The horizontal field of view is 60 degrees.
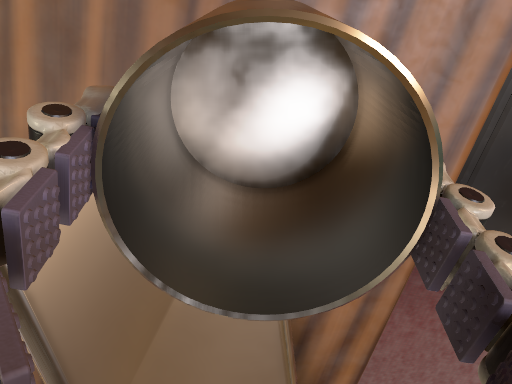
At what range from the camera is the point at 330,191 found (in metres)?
0.194

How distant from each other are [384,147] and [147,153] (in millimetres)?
89

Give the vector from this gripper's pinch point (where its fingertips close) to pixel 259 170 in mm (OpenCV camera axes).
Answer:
(-1, 0, 64)

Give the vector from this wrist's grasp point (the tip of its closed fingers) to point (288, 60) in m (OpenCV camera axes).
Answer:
(0.011, -0.045, 0.038)

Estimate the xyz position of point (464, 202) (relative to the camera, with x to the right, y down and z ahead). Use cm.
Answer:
(6.1, 0.3, 12.8)

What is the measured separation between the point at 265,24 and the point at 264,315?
0.378 ft

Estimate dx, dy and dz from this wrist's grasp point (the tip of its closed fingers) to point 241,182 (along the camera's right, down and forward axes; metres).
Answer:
(-0.010, 0.006, 0.067)

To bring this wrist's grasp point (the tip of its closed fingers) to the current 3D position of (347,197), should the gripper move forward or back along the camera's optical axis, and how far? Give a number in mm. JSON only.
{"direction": "forward", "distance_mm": 32}

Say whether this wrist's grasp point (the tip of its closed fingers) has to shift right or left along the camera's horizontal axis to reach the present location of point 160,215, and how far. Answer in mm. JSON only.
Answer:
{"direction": "left", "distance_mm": 38}

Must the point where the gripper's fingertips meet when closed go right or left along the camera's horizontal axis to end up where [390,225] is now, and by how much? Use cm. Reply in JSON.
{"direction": "right", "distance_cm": 4.2}

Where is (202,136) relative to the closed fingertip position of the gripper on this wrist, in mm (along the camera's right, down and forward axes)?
(-28, -15, 56)

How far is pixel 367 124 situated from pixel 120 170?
0.102m

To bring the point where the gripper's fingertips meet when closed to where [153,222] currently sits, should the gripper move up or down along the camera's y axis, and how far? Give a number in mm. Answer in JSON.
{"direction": "down", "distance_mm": 22}

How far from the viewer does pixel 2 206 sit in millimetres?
92

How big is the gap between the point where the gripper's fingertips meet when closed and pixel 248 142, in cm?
5.9

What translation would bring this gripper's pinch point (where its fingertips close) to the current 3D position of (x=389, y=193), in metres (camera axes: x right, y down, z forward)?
(0.044, 0.011, 0.005)

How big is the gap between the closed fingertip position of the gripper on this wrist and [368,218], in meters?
0.045

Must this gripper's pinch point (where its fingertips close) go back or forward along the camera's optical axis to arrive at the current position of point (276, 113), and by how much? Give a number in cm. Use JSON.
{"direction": "forward", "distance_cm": 5.0}

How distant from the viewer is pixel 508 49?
16.08 inches

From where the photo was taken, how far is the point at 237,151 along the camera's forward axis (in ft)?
0.684
